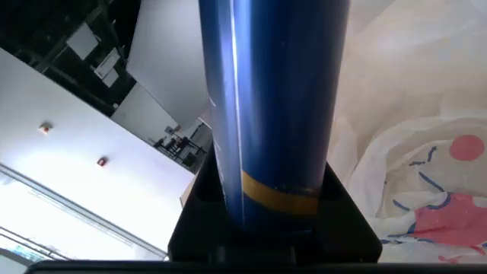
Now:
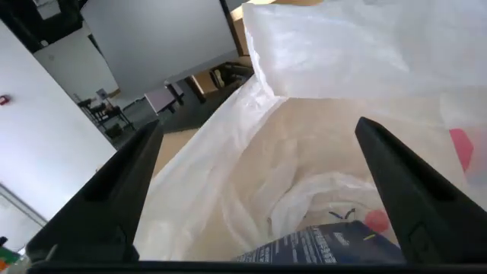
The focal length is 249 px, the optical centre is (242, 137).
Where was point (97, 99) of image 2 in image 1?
[167, 136]
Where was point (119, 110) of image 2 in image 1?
[187, 140]
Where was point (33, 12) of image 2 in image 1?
[101, 84]
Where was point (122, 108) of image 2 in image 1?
[189, 137]
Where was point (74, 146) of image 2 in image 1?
[162, 182]
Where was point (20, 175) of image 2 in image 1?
[131, 218]
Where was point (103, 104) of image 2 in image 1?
[173, 139]
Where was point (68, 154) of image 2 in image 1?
[160, 191]
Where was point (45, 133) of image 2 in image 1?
[137, 178]
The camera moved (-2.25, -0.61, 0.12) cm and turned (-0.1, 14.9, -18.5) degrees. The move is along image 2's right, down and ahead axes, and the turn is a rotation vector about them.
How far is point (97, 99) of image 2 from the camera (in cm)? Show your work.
Match in image 1: (167, 136)
Lens distortion: small
Corrected for the turn = (167, 136) rotated by (0.1, -14.9, 18.5) degrees = (95, 97)
Disparity in x = 95 - 97 = -2 px, too small to triangulate
Estimated depth: about 373.6 cm
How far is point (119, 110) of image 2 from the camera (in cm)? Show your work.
Match in image 1: (187, 140)
Lens distortion: small
Corrected for the turn = (187, 140) rotated by (0.1, -14.9, 18.5) degrees = (117, 109)
Disparity in x = 117 - 119 = -2 px, too small to triangulate
Estimated depth: about 381.2 cm
